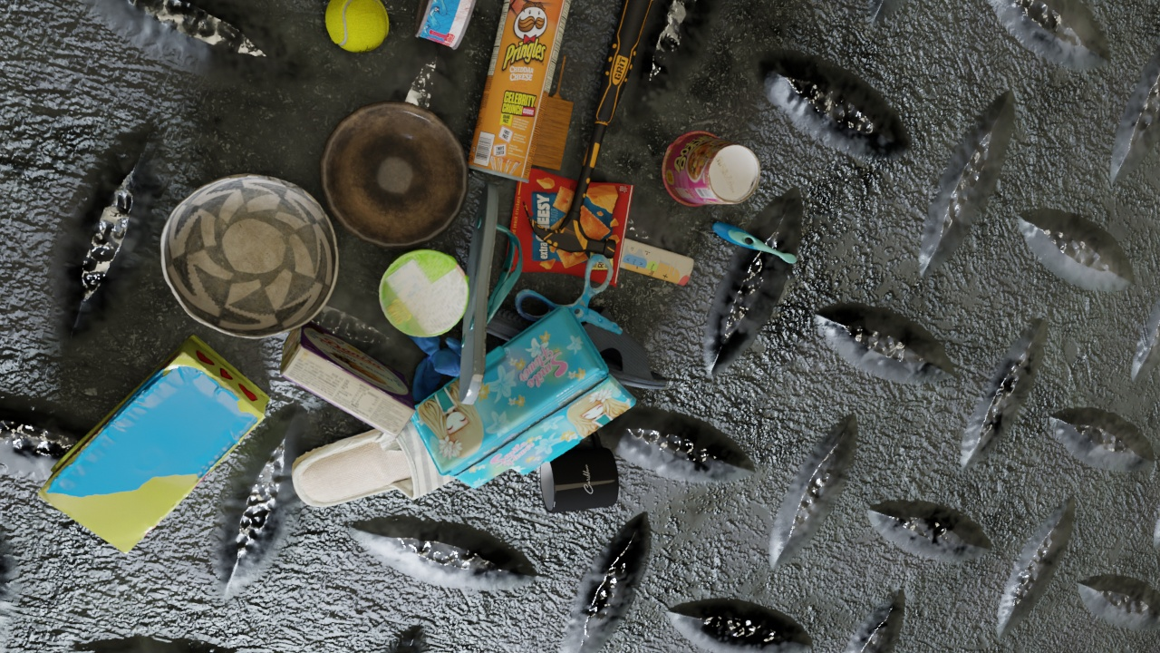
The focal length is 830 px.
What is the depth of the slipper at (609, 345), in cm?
104.2
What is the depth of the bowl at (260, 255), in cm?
91.3
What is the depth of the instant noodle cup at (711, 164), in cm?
103.0
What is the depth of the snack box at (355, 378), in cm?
94.1
